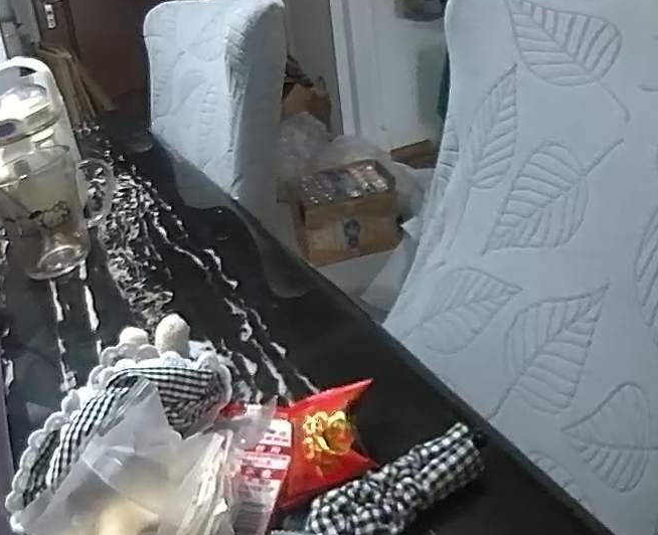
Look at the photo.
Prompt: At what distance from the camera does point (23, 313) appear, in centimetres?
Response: 51.6 centimetres

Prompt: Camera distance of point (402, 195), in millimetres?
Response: 1915 millimetres

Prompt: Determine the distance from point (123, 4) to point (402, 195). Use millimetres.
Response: 2762 millimetres

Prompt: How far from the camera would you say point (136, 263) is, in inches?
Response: 21.9 inches

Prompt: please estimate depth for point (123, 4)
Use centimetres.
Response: 361.4 centimetres

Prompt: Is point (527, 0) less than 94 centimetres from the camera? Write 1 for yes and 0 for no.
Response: 1

